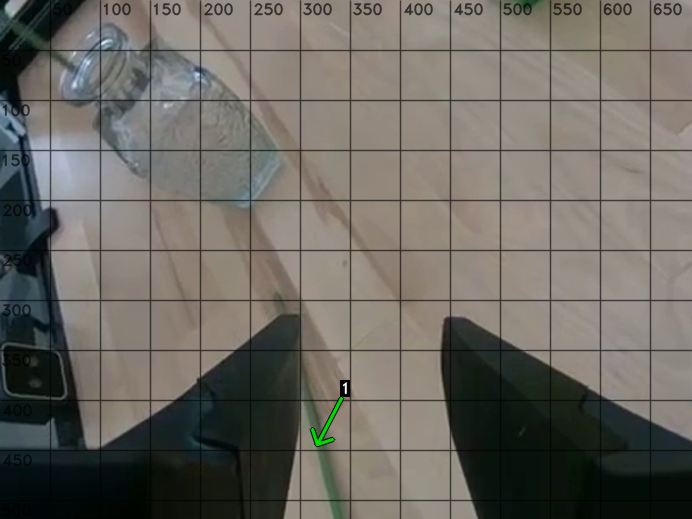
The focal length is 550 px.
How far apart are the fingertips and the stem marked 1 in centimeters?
18.7 cm
